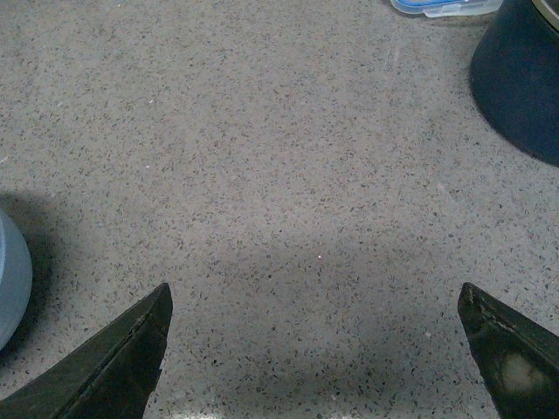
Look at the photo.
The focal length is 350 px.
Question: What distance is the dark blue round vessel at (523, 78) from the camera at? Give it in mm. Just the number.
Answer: 224

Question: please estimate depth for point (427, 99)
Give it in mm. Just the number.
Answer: 275

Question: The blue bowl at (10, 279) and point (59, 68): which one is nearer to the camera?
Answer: blue bowl at (10, 279)

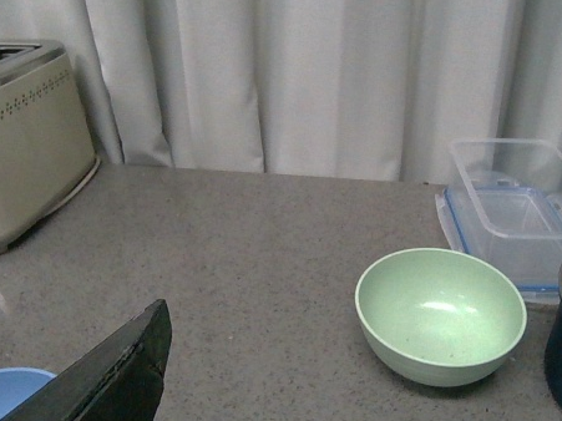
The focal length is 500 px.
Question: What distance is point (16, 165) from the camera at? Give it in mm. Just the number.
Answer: 573

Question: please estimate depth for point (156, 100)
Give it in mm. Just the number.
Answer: 686

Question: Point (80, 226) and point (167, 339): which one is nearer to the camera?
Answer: point (167, 339)

